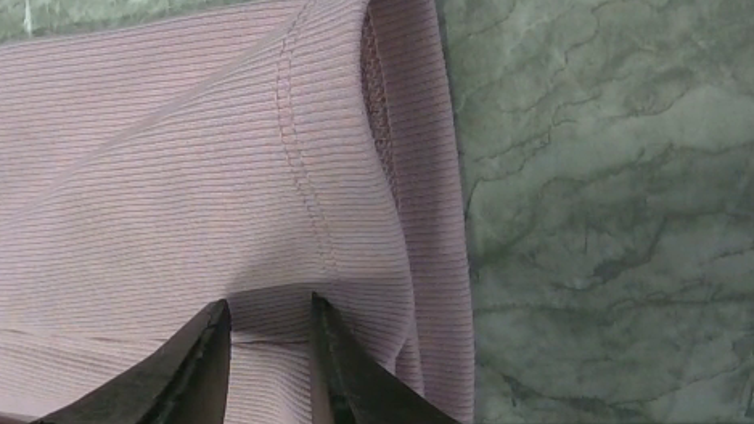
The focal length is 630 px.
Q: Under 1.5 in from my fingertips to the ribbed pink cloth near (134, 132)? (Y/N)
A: N.
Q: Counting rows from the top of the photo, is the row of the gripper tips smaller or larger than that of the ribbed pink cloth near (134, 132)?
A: Larger.
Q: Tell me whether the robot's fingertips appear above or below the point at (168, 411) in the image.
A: Above.
